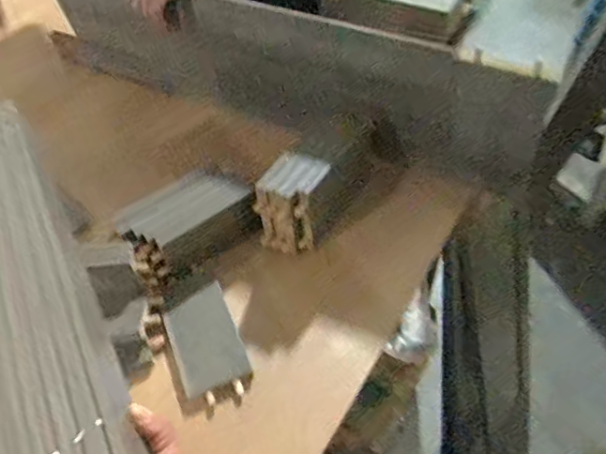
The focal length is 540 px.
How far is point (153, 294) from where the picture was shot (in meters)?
0.668

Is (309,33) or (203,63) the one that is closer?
(309,33)

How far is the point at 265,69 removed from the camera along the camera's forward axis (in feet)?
2.660

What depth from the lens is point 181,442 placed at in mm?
560

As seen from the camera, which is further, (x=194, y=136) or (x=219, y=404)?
(x=194, y=136)

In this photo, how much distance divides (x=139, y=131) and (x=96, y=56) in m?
0.145

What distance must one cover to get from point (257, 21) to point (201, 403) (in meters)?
0.525

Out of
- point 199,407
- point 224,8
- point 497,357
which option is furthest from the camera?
point 497,357

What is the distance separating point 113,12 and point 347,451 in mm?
1115

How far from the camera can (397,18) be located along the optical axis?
2.529 metres

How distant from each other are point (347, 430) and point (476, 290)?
22.91 inches

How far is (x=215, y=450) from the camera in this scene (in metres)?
0.561

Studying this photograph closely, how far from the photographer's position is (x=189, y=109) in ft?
3.052

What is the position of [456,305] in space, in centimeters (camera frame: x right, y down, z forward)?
(27.3, 14.0, 96.7)

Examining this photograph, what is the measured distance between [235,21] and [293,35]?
0.337 ft

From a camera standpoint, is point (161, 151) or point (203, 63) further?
point (161, 151)

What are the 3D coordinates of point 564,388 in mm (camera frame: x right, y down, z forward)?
(756, 468, 1571)

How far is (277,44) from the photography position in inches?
30.59

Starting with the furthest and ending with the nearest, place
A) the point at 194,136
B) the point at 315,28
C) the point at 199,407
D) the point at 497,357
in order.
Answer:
the point at 497,357 > the point at 194,136 > the point at 315,28 > the point at 199,407

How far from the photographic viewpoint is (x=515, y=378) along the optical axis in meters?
1.143

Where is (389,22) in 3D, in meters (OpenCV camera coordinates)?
(0.406, -0.959, 2.539)

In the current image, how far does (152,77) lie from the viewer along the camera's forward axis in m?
0.929

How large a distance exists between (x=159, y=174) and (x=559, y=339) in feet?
3.929
